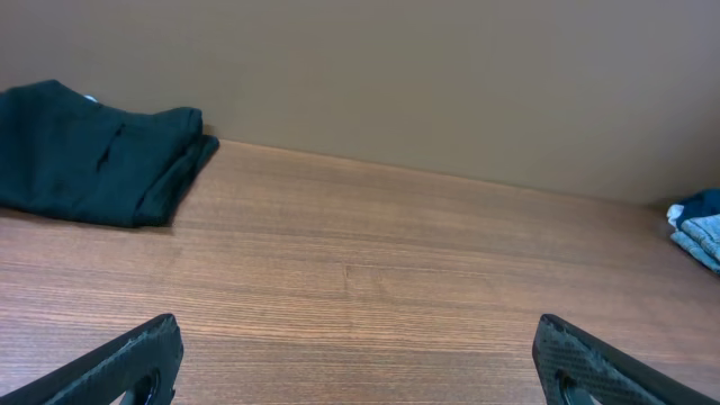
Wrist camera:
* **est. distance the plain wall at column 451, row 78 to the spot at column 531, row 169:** 25.0cm
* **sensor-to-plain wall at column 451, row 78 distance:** 55.6cm
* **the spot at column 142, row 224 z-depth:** 36.4cm
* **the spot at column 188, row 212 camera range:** 40.4cm
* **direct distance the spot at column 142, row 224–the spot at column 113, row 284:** 8.1cm
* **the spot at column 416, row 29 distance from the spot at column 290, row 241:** 34.1cm
